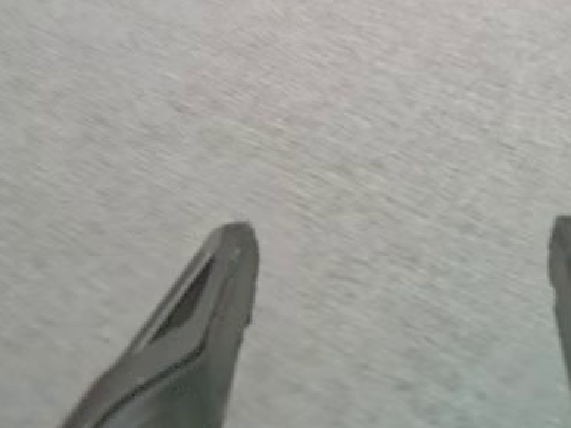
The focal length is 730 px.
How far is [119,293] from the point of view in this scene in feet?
0.474

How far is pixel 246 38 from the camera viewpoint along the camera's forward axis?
0.699ft

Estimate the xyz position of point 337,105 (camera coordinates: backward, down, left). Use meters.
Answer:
(-0.180, -0.027, -0.013)

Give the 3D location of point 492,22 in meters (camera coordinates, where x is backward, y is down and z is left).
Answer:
(-0.206, -0.057, -0.061)

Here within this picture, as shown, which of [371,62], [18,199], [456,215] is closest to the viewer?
[456,215]

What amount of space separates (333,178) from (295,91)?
3.8cm

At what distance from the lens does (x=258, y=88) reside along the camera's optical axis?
0.628ft

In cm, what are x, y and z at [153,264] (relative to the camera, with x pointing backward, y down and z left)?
(-14.9, 1.0, 2.5)

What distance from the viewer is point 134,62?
0.210 metres

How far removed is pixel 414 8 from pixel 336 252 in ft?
0.355

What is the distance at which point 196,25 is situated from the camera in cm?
22.3

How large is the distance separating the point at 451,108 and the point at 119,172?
0.079 metres

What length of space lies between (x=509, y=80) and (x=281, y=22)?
0.073 meters

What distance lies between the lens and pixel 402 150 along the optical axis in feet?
0.537

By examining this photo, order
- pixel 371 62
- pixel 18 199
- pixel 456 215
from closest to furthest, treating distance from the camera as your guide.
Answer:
pixel 456 215
pixel 18 199
pixel 371 62

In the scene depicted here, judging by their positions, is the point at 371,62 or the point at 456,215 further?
the point at 371,62

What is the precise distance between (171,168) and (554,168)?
8.6 centimetres

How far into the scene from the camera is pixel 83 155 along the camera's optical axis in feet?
0.589

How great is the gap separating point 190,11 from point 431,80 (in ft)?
0.285

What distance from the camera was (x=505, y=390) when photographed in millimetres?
115

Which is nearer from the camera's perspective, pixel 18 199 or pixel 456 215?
pixel 456 215

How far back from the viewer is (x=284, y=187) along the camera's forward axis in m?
0.160
